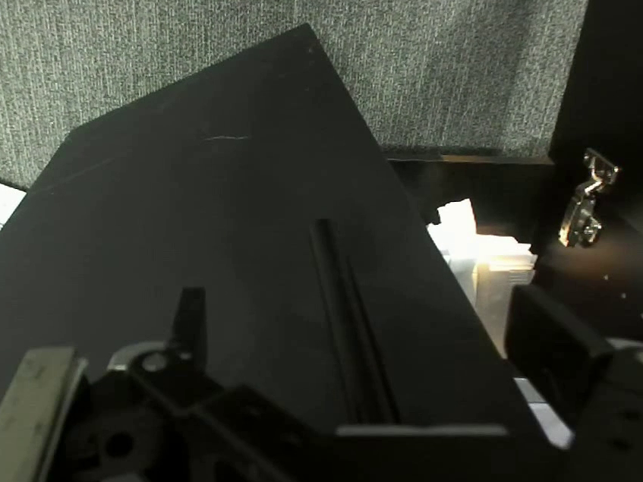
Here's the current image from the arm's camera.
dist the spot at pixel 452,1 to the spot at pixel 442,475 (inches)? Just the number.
28.2
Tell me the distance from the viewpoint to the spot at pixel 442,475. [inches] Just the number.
3.6
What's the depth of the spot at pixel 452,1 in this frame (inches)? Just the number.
27.9
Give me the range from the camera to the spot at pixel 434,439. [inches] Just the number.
3.9
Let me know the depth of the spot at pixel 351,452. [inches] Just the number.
3.4
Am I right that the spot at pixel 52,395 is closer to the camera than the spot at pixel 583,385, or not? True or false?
True
